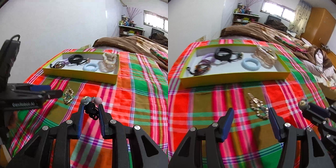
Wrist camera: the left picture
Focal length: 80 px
(1) How far is the cluttered shelf near (131, 30) away from the rumpled brown blanket near (135, 42)?
Solution: My estimate is 179.3 centimetres.
(2) The red-green plaid cloth near (135, 103) nearer to the lens than the rumpled brown blanket near (135, 42)? (Y/N)
Solution: Y
(3) Which is closer to where the photo was taken from, the cluttered shelf near (131, 30) or the spot at pixel (84, 129)?
Solution: That's the spot at pixel (84, 129).
(4) I need to know which is nearer the camera, the spot at pixel (147, 71) or the spot at pixel (79, 46).
Solution: That would be the spot at pixel (147, 71).
(5) How far is the spot at pixel (98, 83) from me, looking through this camera?
Solution: That's 22.1 centimetres.
(6) Checking: how far is the spot at pixel (137, 38) from my camera right now?
Solution: It's about 76.6 centimetres away.
(7) Can you measure the red-green plaid cloth near (135, 103) to the spot at pixel (137, 38)?
Solution: Approximately 108.9 centimetres.
(8) Am I right that the spot at pixel (140, 75) is closer to the camera than the spot at pixel (87, 35), or not? (Y/N)
Solution: Y
